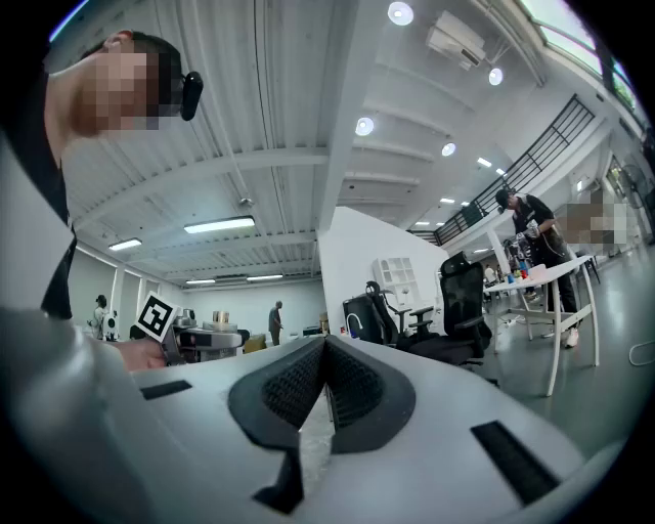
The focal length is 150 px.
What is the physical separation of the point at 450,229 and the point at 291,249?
6.327 meters

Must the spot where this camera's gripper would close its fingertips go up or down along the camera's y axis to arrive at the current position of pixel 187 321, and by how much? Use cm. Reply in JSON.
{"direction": "down", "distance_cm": 6.0}

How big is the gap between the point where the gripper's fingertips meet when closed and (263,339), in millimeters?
5605

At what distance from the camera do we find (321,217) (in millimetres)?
2453

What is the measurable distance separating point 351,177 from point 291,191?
4.549 metres

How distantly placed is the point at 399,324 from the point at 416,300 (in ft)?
5.911

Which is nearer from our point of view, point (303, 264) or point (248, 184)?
point (248, 184)

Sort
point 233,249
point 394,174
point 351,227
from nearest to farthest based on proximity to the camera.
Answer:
point 233,249, point 351,227, point 394,174

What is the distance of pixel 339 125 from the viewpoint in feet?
3.633

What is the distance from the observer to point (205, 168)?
4.152 ft

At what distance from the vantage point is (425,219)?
6972mm

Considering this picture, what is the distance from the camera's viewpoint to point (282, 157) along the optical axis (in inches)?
55.72

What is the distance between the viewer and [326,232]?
2.883 meters

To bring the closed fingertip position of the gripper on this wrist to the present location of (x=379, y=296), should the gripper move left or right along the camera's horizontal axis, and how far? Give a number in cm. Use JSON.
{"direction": "right", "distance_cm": 55.4}

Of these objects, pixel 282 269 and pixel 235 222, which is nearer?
pixel 235 222

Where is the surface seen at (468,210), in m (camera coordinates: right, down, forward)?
(5.262, -1.855, 4.438)

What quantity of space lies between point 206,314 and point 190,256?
230.8cm

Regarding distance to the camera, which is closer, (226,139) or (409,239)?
(226,139)

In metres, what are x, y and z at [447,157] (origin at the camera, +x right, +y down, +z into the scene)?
(4.627, -3.956, 4.380)

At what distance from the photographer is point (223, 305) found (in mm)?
4659

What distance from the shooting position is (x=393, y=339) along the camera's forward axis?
4.503ft

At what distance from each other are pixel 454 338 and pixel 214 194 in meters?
3.228

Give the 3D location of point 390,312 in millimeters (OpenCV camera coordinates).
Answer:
(867, 726, 1976)

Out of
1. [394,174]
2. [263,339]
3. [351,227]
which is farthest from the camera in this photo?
[394,174]

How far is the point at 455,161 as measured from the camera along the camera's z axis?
411.7cm

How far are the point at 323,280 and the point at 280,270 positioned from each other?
2820 mm

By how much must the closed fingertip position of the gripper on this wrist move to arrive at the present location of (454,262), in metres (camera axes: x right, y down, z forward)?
(1.160, -0.029, 1.059)
